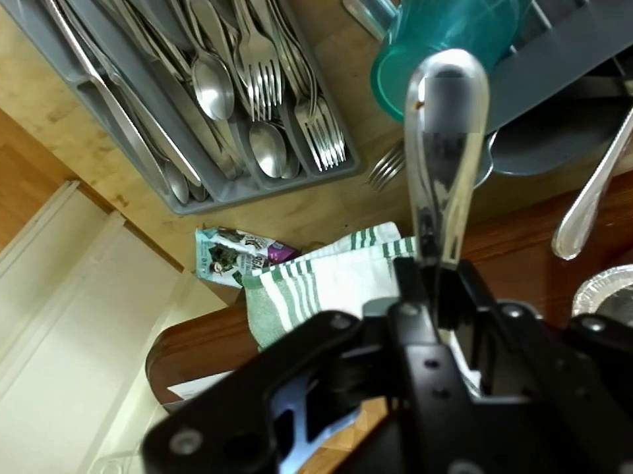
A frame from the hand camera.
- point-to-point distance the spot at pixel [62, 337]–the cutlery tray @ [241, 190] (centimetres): 149.4
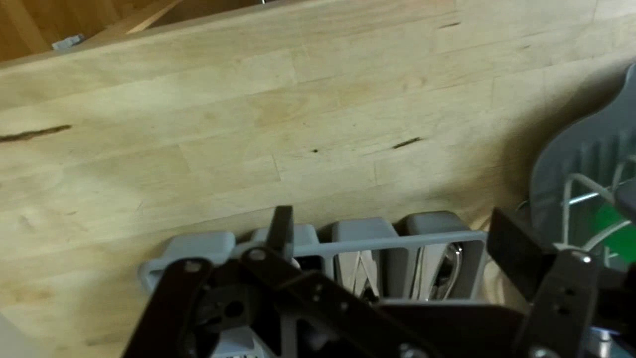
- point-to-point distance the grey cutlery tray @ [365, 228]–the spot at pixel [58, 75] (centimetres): 22.2
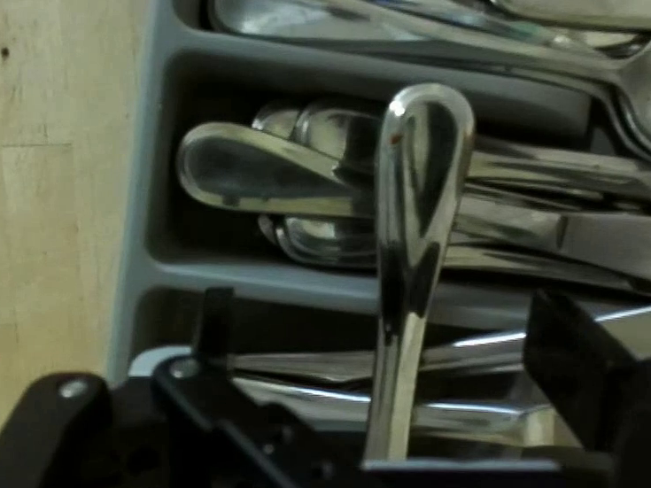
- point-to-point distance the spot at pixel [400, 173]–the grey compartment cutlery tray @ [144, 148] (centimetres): 6.8
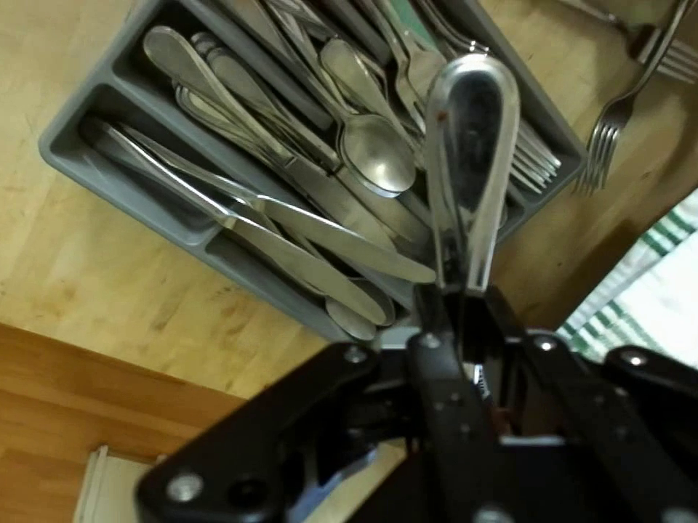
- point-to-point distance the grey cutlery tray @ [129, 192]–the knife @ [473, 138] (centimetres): 28.2
